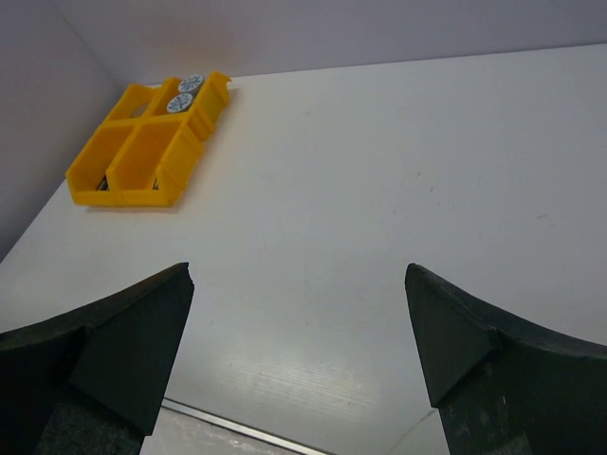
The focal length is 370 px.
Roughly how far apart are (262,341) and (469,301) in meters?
0.43

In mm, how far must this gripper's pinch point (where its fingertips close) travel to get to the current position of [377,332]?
346

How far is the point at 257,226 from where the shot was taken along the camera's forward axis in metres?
0.62

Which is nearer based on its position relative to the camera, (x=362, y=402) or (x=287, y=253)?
(x=362, y=402)

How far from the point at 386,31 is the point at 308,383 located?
62.9 centimetres

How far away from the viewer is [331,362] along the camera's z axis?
46.0cm

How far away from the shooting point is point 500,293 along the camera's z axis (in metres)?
0.45

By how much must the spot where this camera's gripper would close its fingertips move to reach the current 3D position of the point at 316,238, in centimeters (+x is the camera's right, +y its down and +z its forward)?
(1.2, 0.2, 41.9)

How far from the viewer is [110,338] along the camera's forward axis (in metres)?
0.09

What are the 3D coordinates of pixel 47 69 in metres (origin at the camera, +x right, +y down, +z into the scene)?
(-0.619, -0.364, 0.862)

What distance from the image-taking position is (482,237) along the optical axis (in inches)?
19.35

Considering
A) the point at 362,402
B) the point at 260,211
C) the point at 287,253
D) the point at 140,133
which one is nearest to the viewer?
the point at 362,402

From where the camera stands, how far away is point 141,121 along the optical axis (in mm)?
760

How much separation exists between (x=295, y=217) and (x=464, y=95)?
0.36 meters

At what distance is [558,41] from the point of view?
0.63 m

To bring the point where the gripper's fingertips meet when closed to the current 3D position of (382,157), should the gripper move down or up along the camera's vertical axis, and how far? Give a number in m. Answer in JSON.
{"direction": "up", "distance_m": 0.131}

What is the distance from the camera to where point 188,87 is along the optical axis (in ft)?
2.60

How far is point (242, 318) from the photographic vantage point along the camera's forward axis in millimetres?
529

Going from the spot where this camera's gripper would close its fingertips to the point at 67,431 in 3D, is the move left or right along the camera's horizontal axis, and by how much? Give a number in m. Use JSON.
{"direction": "left", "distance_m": 0.045}

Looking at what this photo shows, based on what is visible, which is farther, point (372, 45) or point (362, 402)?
point (372, 45)

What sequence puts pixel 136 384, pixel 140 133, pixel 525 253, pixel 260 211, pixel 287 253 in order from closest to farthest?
pixel 136 384, pixel 525 253, pixel 287 253, pixel 260 211, pixel 140 133

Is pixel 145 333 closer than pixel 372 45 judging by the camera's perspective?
Yes

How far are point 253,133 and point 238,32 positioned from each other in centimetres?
23.0

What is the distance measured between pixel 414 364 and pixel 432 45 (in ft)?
1.89

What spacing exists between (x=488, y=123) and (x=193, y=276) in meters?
0.53

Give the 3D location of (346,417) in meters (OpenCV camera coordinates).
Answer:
(0.039, 0.219, 0.420)

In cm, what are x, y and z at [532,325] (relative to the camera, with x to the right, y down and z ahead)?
(5.1, 2.3, 8.6)
